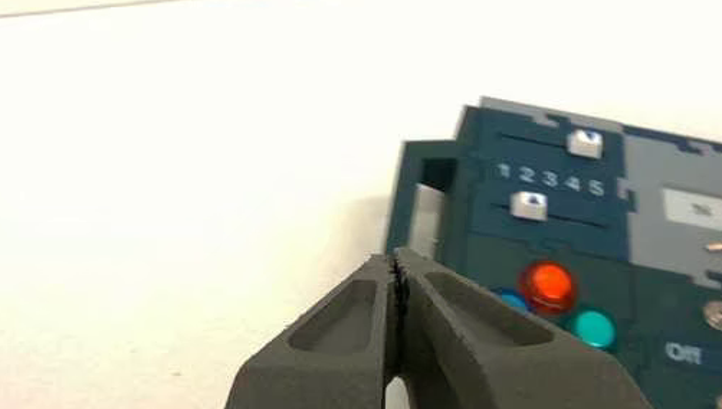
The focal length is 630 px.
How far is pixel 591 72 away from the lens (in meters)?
0.57

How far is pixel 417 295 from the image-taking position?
114mm

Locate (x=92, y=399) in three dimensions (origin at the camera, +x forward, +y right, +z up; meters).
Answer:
(0.396, -0.169, -0.123)

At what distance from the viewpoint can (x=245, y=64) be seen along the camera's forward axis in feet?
1.78

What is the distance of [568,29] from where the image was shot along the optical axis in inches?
23.43

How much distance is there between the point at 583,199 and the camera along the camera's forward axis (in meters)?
0.40

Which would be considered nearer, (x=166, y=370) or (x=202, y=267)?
(x=166, y=370)

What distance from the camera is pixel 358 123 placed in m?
0.52

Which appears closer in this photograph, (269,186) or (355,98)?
(269,186)

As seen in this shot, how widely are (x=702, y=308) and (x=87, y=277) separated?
0.40m

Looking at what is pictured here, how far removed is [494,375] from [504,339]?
0.01 metres

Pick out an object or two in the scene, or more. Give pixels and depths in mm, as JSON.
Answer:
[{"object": "teal button", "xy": [594, 326], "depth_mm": 346}, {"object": "red-orange button", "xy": [550, 285], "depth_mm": 356}]

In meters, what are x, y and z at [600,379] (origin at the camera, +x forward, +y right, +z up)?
(0.078, 0.029, -0.021)

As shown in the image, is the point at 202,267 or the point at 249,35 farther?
the point at 249,35

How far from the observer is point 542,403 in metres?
0.07

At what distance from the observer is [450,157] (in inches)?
15.97

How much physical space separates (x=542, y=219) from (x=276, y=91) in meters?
0.26

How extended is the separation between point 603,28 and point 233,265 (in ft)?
1.38
